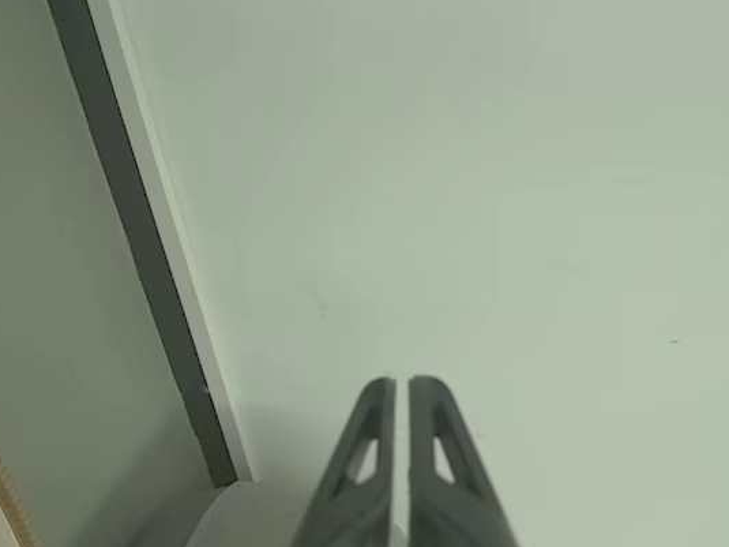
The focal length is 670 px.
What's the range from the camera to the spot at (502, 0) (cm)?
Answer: 57.5 centimetres
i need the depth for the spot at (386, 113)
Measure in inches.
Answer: 24.8 inches
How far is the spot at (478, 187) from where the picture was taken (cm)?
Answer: 64.1 centimetres
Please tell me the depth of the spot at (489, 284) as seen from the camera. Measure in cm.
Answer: 67.8 centimetres
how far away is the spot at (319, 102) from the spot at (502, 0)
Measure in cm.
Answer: 17.9 centimetres
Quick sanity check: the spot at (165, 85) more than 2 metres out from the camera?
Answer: No
